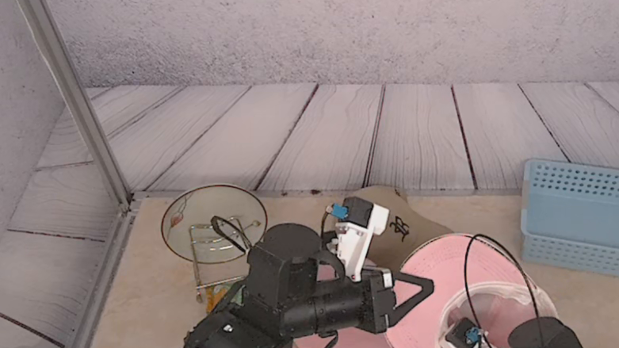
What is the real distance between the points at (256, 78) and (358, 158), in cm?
25.7
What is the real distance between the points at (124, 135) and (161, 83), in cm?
15.2
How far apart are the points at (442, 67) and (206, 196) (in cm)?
46.5
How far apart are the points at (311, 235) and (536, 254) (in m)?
0.616
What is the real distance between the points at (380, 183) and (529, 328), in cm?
67.3
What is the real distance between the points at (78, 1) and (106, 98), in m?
0.190
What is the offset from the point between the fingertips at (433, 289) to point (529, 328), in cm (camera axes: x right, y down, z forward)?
9.7, 3.6, -6.5
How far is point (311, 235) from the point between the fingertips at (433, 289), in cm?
18.5
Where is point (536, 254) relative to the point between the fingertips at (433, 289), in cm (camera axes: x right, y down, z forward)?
22.8, -3.1, 38.6
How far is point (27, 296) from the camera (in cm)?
94.4
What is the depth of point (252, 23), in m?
0.991
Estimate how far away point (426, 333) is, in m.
0.705
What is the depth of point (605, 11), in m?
0.975
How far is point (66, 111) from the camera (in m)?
1.069
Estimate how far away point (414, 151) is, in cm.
118.3
